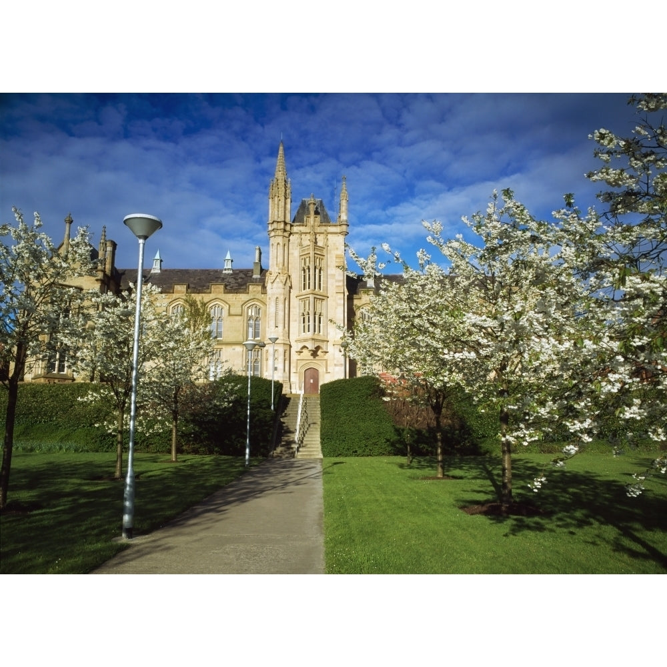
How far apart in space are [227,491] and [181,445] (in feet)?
41.5

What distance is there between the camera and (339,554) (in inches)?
305

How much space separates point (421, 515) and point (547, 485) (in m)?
6.68

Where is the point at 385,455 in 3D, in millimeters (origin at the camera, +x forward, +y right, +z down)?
(26016, 2748, 6472)

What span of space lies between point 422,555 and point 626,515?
5.93m

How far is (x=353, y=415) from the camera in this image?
1083 inches

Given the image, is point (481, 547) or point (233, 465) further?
point (233, 465)

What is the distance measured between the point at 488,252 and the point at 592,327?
4337 mm

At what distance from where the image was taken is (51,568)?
664 cm

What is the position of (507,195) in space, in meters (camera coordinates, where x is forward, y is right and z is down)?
(9.73, 3.47, -2.75)

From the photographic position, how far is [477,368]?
11352 millimetres

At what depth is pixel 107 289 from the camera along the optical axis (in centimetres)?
4275

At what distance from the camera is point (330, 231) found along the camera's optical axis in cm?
4566

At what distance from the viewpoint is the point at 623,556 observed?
797 centimetres

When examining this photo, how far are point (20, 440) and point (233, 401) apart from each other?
10.2 meters

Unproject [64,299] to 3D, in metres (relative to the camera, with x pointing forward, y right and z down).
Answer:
(10.85, -5.97, -0.76)

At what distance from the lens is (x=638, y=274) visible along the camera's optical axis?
232 inches

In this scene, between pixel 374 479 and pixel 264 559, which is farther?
pixel 374 479

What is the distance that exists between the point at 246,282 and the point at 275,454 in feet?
95.8

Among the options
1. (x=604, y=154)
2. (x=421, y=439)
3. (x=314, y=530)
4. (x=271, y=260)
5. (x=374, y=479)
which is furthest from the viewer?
(x=271, y=260)

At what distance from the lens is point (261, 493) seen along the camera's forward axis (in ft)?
46.1

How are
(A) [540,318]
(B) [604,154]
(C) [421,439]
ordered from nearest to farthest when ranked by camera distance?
(A) [540,318]
(B) [604,154]
(C) [421,439]

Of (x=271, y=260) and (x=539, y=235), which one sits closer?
(x=539, y=235)
